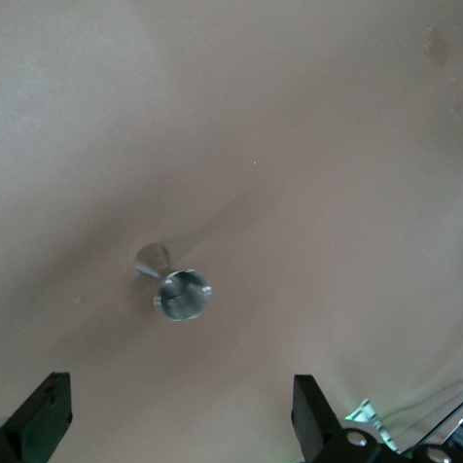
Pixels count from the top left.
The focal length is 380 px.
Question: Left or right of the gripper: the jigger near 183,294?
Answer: Left.

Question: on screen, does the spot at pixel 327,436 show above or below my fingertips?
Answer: Below.

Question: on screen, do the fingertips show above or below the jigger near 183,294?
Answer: Below.

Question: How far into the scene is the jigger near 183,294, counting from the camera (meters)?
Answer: 0.357 m.

